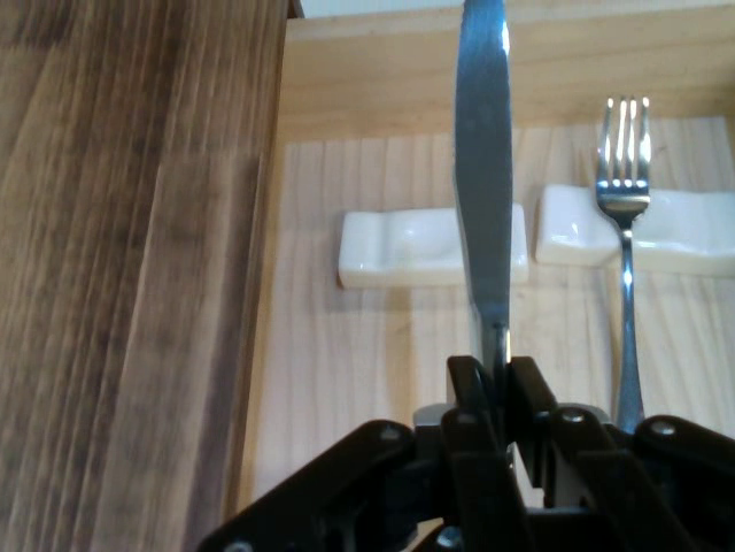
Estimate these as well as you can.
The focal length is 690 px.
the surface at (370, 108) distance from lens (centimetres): 42.4
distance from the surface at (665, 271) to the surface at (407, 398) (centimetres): 15.6
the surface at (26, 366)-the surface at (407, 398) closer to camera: surface at (26, 366)
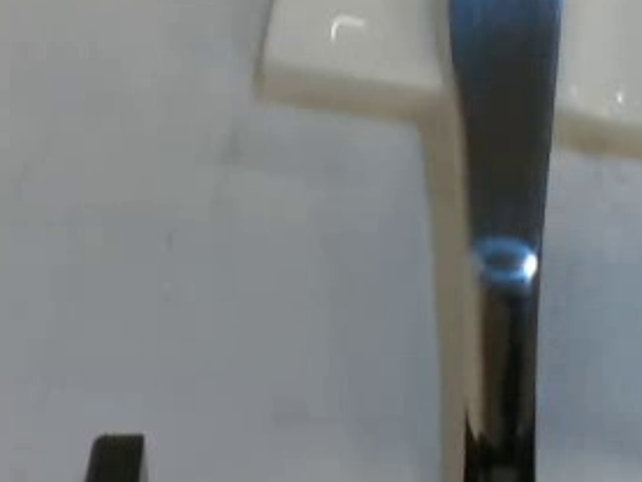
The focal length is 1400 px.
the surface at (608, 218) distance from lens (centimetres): 23.2
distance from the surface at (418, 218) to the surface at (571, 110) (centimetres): 3.2
